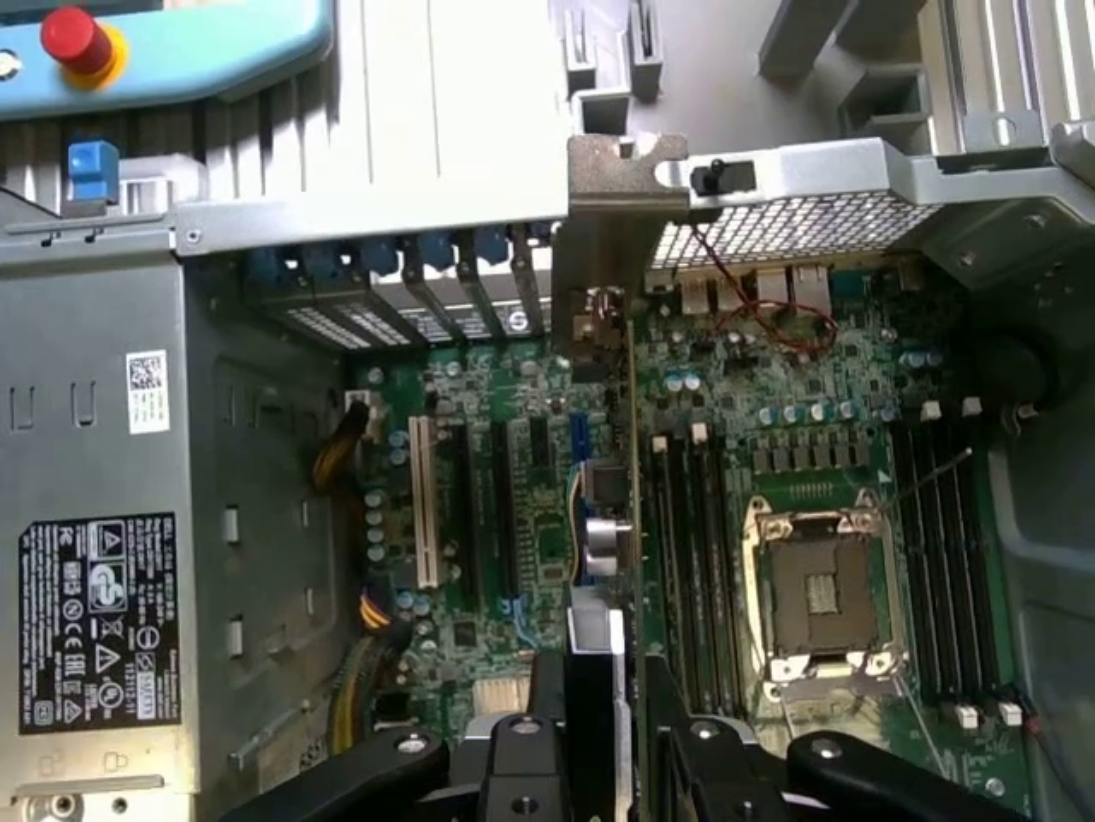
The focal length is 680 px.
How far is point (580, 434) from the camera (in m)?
0.35
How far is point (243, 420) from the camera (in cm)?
24.9
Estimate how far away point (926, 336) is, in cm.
34.9
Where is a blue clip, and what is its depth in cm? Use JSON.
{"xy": [93, 161], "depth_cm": 22.1}
